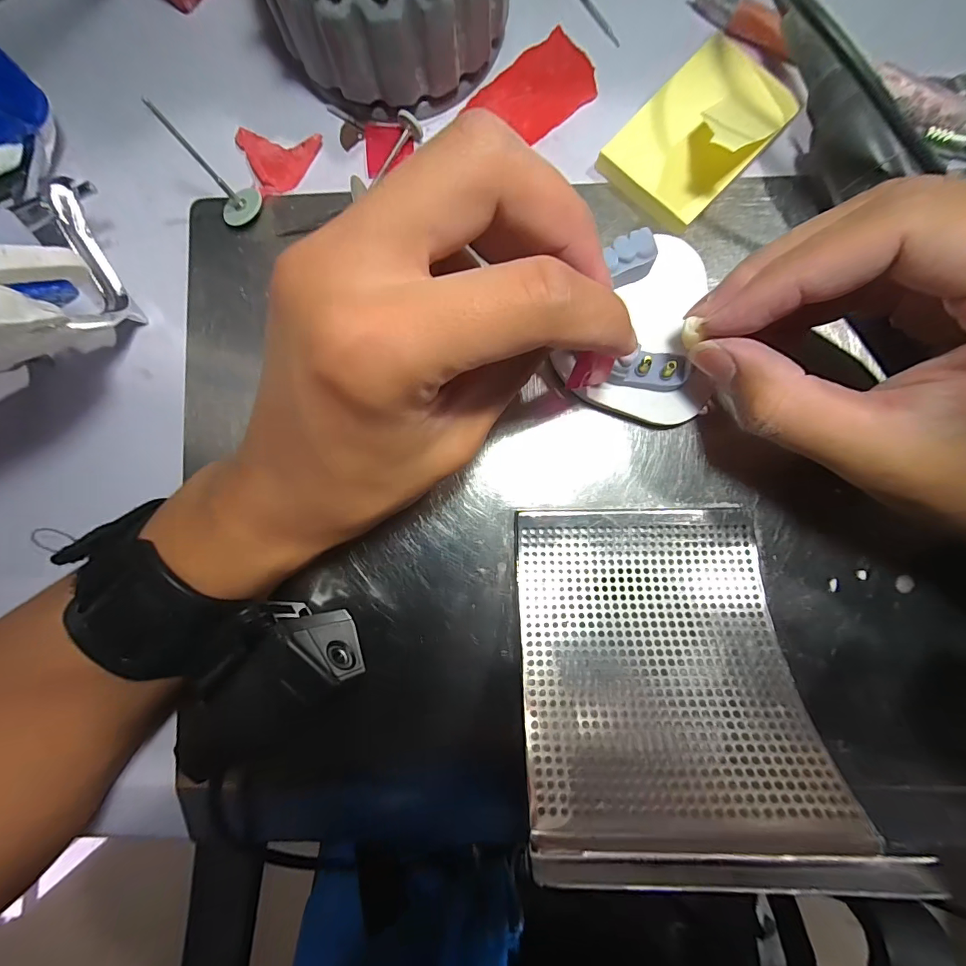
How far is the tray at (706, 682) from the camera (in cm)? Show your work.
Endpoints: (531, 861), (938, 861)
Actual size ~ 14.8 cm
Size in pixels = 938 - 531 = 407 px
Focal length ~ 420 px
Distance from the camera = focal length * actual size / size in pixels = 420 * 14.8 / 407 = 15.3 cm
